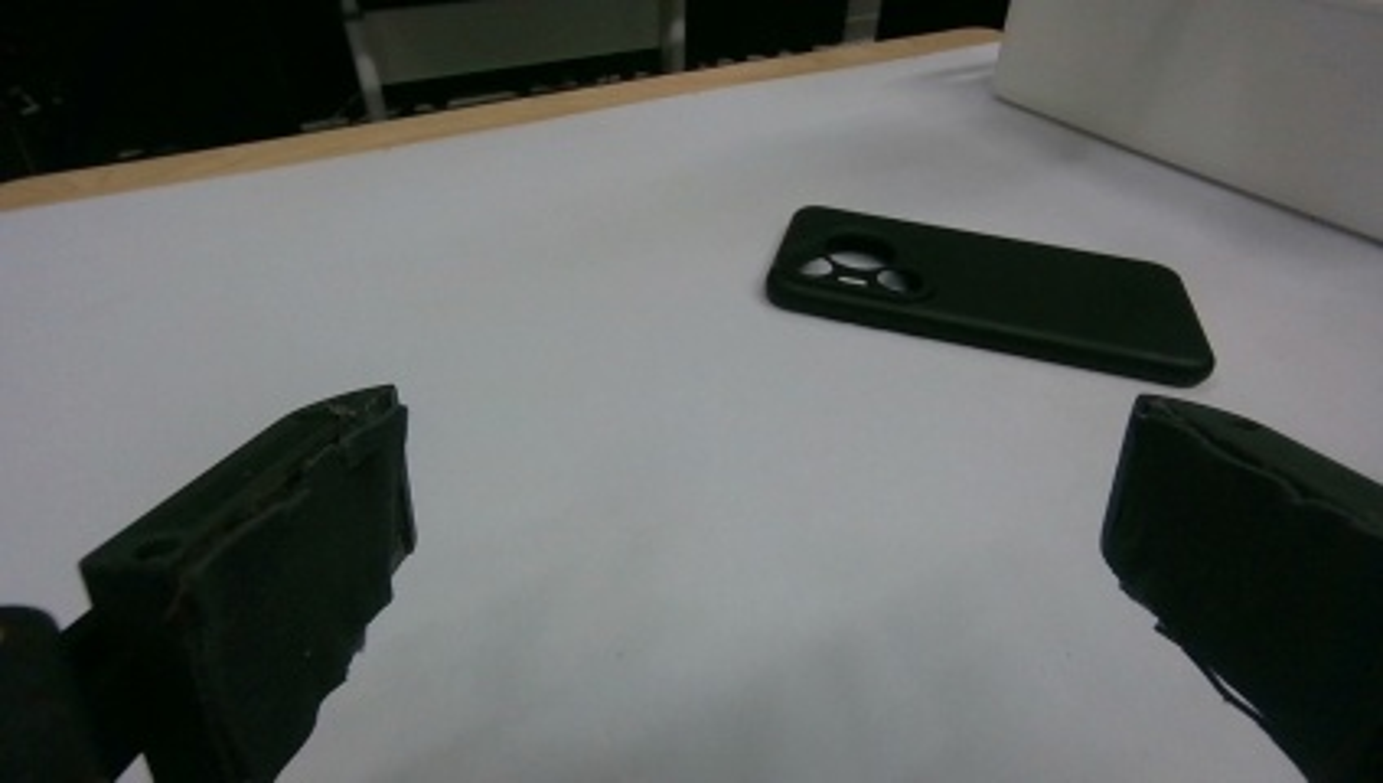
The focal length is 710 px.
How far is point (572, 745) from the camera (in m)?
0.152
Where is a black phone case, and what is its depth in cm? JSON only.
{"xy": [1091, 311], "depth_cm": 26.9}
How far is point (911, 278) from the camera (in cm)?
28.4
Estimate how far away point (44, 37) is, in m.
1.499
